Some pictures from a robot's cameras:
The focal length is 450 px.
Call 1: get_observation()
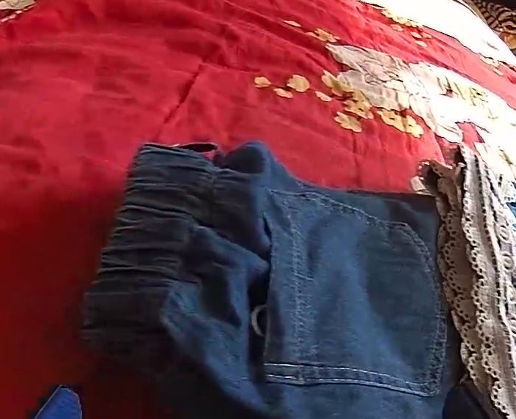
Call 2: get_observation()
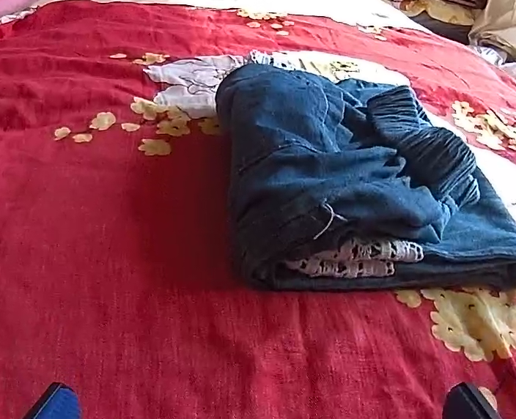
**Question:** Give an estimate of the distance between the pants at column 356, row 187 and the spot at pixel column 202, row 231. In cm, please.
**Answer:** Around 9 centimeters.

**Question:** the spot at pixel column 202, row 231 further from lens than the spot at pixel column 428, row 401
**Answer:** Yes.

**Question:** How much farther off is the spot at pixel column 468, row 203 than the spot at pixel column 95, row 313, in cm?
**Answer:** Around 8 centimeters.

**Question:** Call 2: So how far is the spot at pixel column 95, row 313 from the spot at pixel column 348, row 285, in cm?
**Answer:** Around 12 centimeters.

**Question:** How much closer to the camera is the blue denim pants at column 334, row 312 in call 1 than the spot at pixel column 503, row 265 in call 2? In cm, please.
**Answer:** 6 centimeters.

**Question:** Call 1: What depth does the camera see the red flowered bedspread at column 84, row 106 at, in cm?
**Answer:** Around 28 centimeters.

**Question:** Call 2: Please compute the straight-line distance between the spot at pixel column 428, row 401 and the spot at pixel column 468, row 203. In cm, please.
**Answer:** Around 15 centimeters.

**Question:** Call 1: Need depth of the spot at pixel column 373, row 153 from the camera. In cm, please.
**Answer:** Around 34 centimeters.

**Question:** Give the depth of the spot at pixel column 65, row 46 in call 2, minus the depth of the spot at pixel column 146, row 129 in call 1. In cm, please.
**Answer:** 18 centimeters.

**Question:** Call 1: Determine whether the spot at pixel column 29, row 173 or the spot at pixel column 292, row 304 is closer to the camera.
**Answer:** The spot at pixel column 292, row 304.

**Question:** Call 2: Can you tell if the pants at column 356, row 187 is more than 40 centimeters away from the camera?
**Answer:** No.

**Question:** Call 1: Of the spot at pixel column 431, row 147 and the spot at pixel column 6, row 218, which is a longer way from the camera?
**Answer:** The spot at pixel column 431, row 147.

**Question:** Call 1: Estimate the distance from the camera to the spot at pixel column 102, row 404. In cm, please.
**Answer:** Around 16 centimeters.

